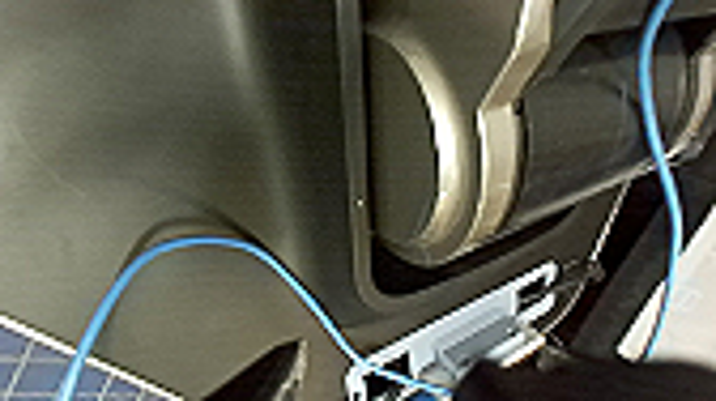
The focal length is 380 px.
Of pixel (411, 232) and pixel (415, 364), the one in front from the camera's view is pixel (411, 232).
Of pixel (147, 40) and pixel (696, 206), the one in front from the camera's view is pixel (147, 40).
Of pixel (236, 249) and pixel (475, 44), the one in front from the camera's view is pixel (475, 44).
Measured from the camera, pixel (411, 78) is 14.4 centimetres away.
In the real scene, pixel (696, 206) and pixel (147, 40) are separated by 114.9 centimetres, point to point.
